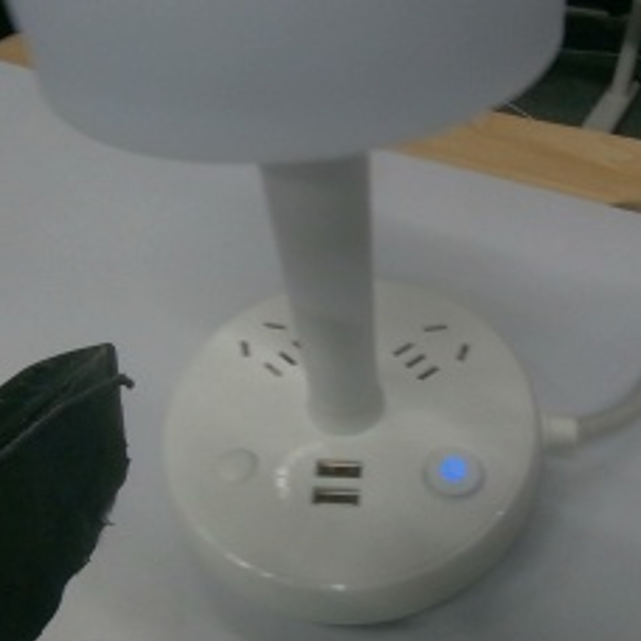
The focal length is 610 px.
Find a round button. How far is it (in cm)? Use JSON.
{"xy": [451, 468], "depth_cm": 17.1}
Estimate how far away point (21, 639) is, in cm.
6.5
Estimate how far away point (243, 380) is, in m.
0.20
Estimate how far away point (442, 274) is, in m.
0.27
